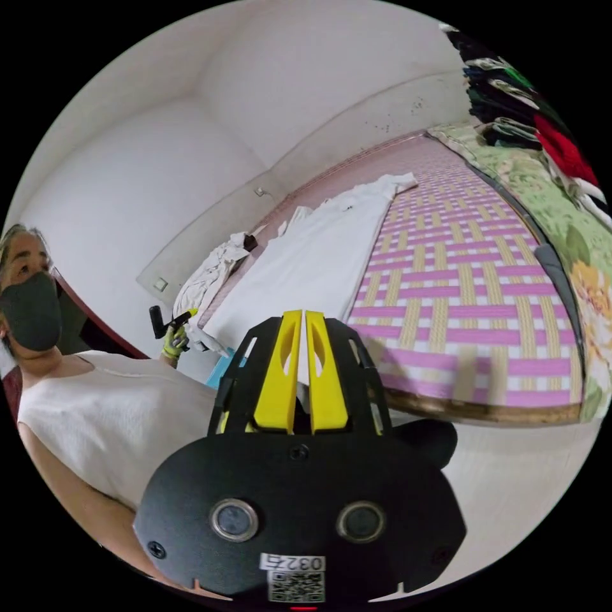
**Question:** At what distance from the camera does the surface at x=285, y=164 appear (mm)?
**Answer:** 1627 mm

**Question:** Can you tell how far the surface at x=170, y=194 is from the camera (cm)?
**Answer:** 114.4 cm

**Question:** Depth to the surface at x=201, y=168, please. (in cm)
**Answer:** 126.7 cm

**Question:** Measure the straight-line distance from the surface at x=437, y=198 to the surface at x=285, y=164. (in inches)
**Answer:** 79.2 in

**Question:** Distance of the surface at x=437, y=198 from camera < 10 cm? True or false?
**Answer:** false

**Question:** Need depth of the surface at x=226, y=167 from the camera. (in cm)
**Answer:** 143.3 cm

